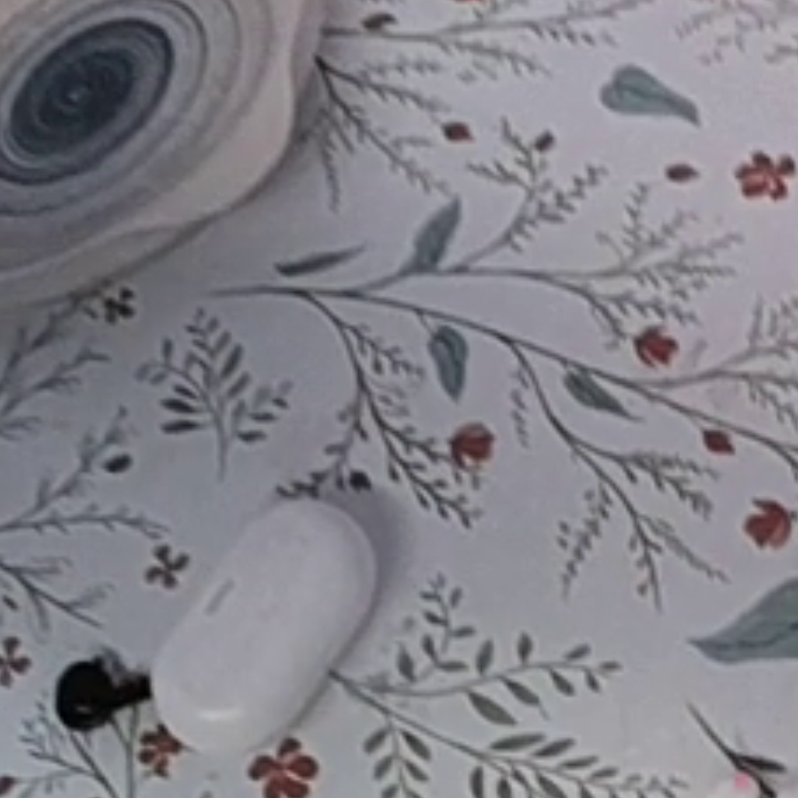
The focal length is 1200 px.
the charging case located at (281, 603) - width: 3.5cm.
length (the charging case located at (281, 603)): 6.5cm.
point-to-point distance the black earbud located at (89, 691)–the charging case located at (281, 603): 6.3cm.
